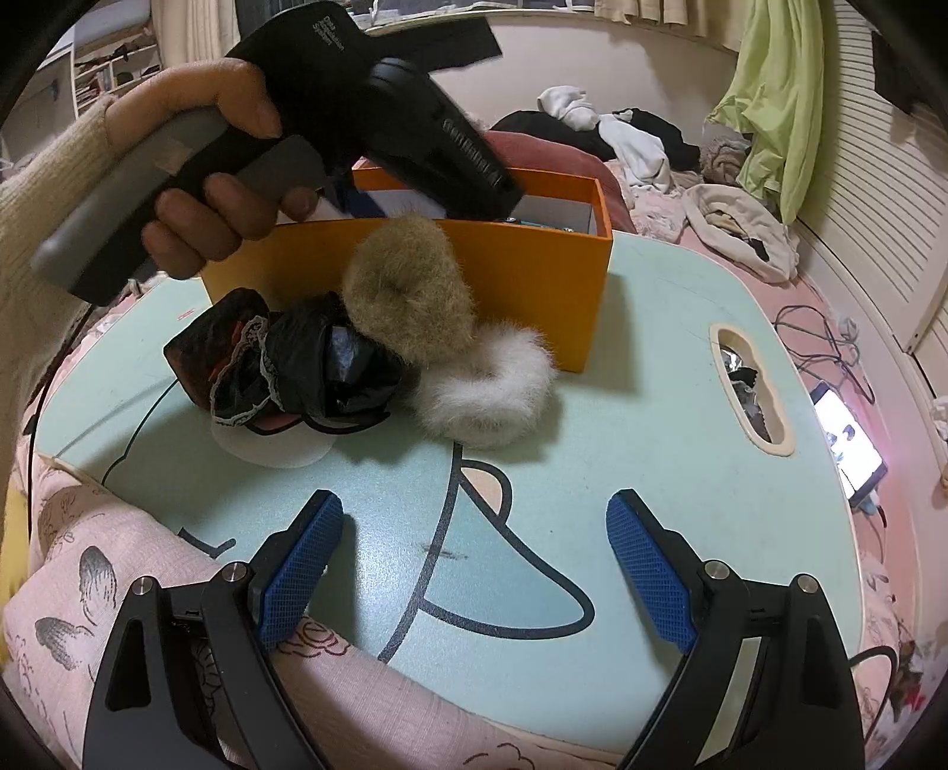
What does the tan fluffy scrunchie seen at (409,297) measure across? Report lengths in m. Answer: 0.038 m
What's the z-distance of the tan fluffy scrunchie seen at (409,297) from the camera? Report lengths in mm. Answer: 110 mm
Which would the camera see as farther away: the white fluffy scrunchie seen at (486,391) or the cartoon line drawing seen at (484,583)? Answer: the white fluffy scrunchie
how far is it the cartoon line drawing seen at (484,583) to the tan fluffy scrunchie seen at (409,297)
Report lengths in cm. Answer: 9.2 cm
